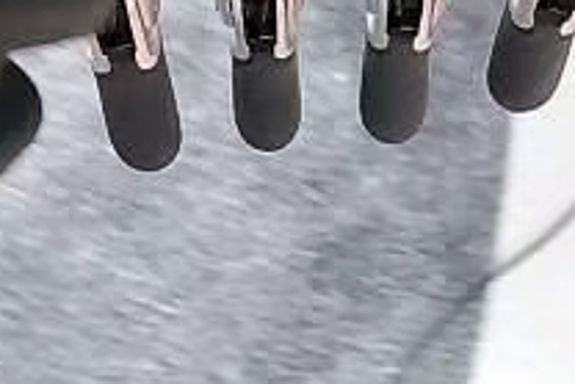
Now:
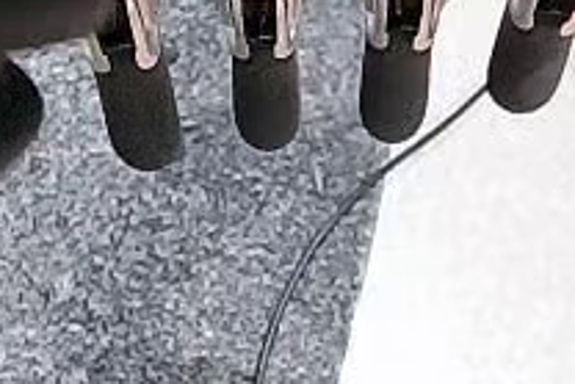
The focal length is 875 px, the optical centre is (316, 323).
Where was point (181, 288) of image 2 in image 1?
[321, 375]
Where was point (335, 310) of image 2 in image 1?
out of view
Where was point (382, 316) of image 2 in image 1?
out of view
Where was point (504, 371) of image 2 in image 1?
out of view
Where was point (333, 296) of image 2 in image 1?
out of view
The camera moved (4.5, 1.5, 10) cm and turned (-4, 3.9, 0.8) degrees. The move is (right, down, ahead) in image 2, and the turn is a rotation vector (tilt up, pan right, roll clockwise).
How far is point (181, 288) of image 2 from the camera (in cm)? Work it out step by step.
Match in image 1: (321, 375)
Lens distortion: small
Without the rotation = (321, 375) rotated by (4, -3.9, -0.8) degrees = (262, 314)
Shift in x = 262 - 181 = 81 px
Pixels from centre = 262 - 316 = -54 px
Depth = (focal length * move right - pixels from centre * move ahead) / shift = (875 * 4.5 - (-54) * 10) / 81 = (3937.5 - (-540)) / 81 = 4477.5 / 81 = 55.3 cm
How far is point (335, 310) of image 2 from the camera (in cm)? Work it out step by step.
Match in image 1: out of view, so can't triangulate
Depth ~ 58.2 cm
